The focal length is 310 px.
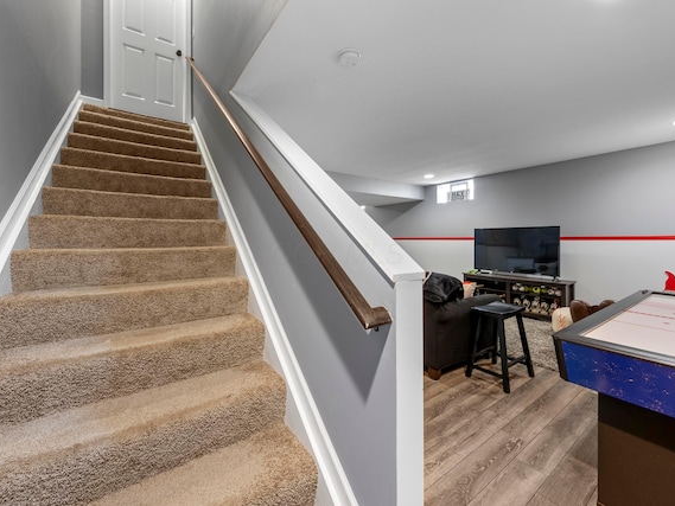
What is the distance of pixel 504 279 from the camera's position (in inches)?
193

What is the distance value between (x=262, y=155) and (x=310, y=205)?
63 centimetres

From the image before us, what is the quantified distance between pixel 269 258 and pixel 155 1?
13.5 ft

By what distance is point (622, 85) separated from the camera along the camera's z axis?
2340 millimetres

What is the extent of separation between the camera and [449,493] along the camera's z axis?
4.92ft

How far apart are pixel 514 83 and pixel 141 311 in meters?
2.79

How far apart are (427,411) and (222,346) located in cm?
154

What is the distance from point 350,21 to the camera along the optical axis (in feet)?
5.04

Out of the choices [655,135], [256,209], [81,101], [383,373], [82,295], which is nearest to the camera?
[383,373]

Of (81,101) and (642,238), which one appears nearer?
(81,101)

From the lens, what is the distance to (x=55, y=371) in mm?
1071

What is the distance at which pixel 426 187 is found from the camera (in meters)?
6.59

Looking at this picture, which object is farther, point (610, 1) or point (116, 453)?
point (610, 1)

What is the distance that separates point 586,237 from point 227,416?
5.16 meters

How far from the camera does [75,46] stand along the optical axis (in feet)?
9.86

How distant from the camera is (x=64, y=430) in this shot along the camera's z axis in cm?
100

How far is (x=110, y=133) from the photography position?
266 cm

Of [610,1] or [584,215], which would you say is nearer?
[610,1]

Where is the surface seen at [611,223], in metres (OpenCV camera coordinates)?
(3.61, -0.39, 4.21)

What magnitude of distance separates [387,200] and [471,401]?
501cm

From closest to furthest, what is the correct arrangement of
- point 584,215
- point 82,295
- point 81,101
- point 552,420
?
1. point 82,295
2. point 552,420
3. point 81,101
4. point 584,215

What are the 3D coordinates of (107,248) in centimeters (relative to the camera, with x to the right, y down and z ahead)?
(-134, -3, 175)

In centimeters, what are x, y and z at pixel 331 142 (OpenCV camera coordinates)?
(-8, -130, 364)
